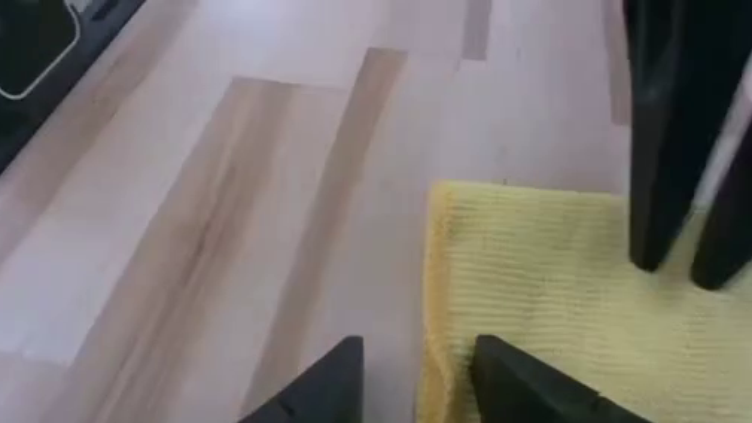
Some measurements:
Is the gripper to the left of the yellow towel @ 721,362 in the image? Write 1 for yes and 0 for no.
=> 1
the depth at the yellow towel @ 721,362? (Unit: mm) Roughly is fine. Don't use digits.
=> one hundred ten millimetres
